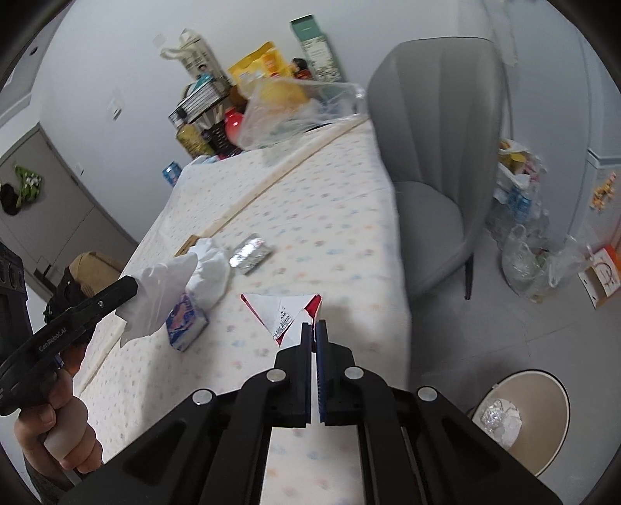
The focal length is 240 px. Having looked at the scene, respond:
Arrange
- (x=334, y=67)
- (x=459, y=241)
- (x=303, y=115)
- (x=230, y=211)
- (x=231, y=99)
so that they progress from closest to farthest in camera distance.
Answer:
(x=230, y=211), (x=303, y=115), (x=459, y=241), (x=334, y=67), (x=231, y=99)

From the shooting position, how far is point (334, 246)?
23.1 centimetres

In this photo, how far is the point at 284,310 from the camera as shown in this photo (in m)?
0.157

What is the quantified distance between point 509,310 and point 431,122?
0.742 metres

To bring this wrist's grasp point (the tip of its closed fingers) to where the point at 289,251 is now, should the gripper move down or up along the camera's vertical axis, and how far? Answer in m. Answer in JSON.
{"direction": "up", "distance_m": 0.053}

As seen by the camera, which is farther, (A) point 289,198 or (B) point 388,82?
(B) point 388,82

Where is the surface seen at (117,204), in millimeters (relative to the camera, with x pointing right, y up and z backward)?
(-1447, 467, -1306)

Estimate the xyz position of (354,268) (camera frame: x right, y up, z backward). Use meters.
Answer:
(0.038, -0.001, -0.205)

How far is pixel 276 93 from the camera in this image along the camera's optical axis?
354 millimetres

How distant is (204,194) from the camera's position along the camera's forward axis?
51.8 centimetres

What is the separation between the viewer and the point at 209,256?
0.263 meters

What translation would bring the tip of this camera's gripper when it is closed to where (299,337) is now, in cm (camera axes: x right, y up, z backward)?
(-0.8, -0.7, -1.2)

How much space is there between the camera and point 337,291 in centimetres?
19.8

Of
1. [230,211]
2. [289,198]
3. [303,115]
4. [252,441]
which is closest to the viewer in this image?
[252,441]

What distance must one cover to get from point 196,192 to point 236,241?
0.303 meters

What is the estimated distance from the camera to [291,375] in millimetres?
84

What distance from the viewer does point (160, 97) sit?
2.448 ft

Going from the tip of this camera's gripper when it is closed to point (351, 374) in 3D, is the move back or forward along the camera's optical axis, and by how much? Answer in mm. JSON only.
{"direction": "back", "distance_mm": 52}

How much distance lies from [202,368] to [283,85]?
0.486 meters

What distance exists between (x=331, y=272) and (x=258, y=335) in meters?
0.086

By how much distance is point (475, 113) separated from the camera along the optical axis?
316 mm

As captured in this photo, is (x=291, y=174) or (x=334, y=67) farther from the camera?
(x=334, y=67)

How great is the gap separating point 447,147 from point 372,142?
0.302 m

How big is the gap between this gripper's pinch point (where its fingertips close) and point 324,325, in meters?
0.013

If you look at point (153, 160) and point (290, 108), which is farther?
point (153, 160)

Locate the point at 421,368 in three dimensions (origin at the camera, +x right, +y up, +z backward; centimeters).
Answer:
(40.2, -36.9, -74.1)

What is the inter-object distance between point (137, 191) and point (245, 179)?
4.288 ft
